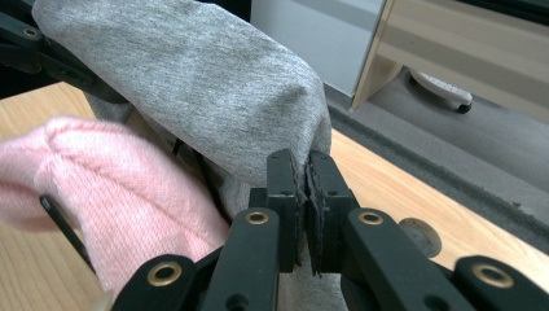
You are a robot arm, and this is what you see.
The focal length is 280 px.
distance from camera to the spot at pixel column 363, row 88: 142.6 centimeters
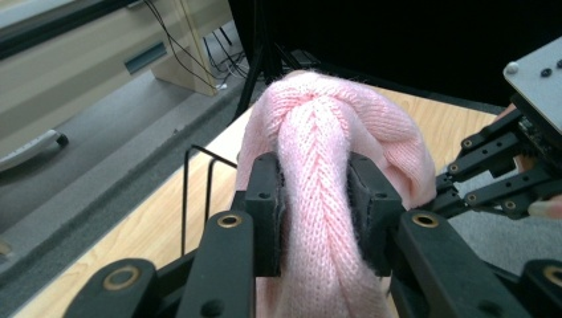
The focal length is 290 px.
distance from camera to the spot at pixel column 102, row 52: 114.2 centimeters
